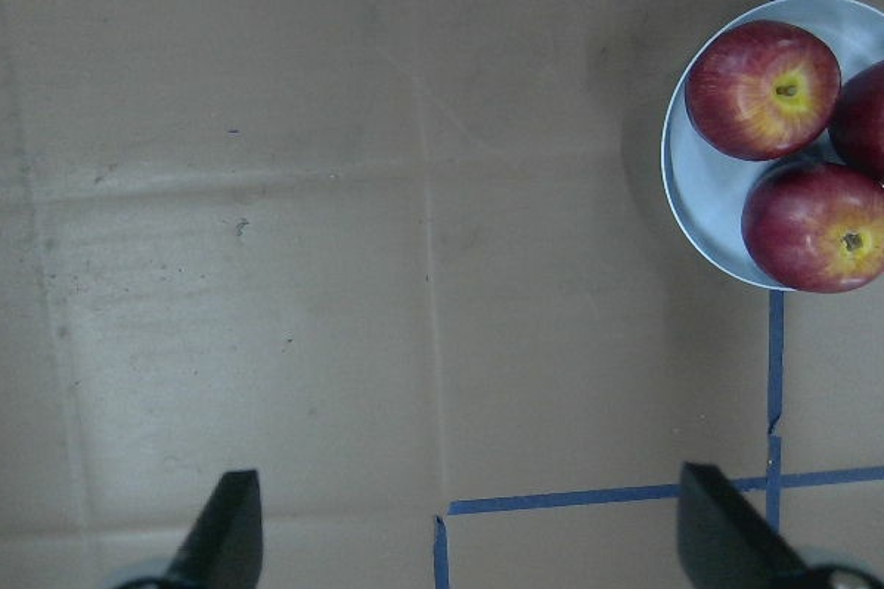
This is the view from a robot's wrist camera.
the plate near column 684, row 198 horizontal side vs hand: right
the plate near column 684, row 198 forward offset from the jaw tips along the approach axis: 28.8 cm
